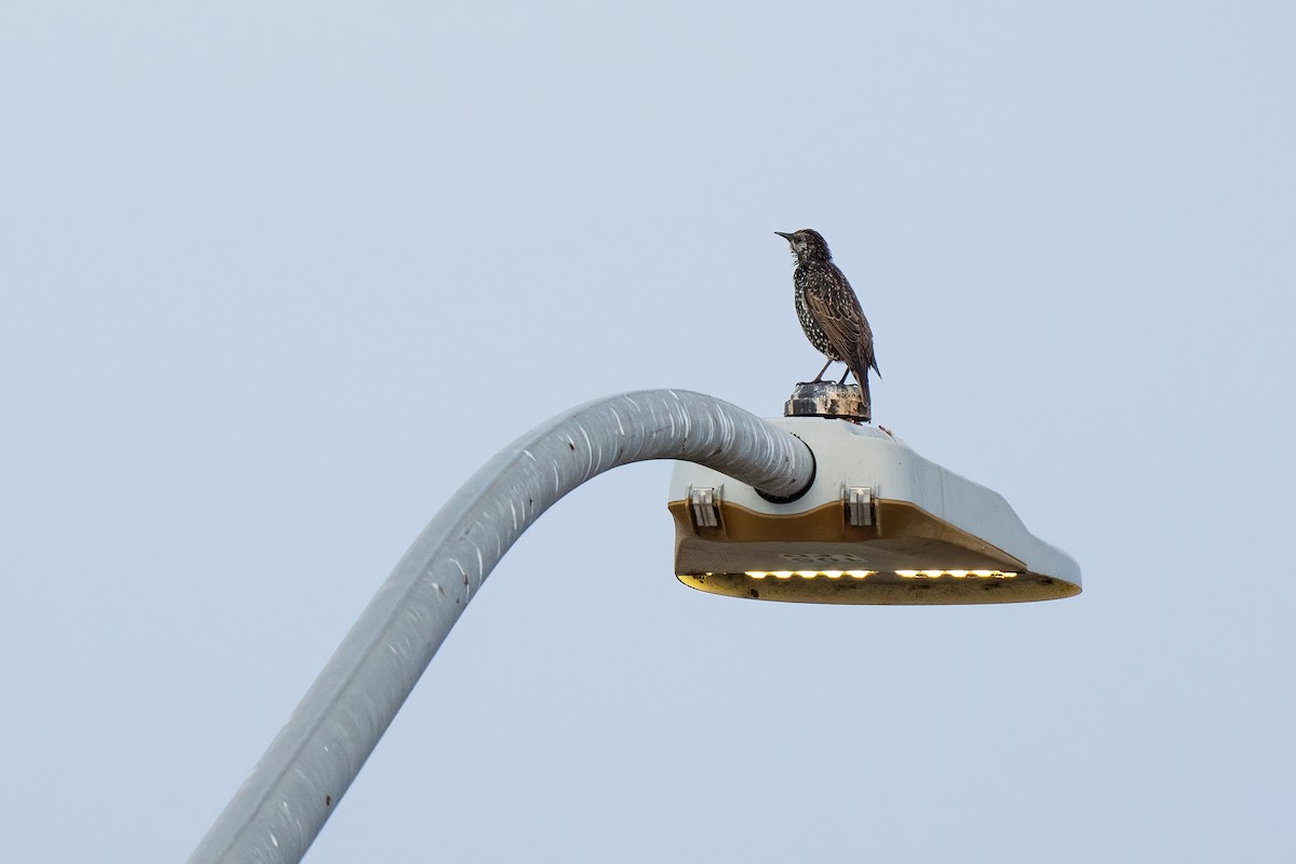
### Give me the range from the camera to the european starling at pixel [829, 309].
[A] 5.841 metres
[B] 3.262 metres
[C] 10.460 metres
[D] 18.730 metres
B

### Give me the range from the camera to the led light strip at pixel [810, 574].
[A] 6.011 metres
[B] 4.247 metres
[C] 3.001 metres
C

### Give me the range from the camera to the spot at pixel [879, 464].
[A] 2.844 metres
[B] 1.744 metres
A

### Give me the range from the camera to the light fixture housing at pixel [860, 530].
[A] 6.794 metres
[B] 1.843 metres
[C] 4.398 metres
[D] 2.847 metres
D

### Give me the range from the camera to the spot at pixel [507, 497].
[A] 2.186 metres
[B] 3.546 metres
A

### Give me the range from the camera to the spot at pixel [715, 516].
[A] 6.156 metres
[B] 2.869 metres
B

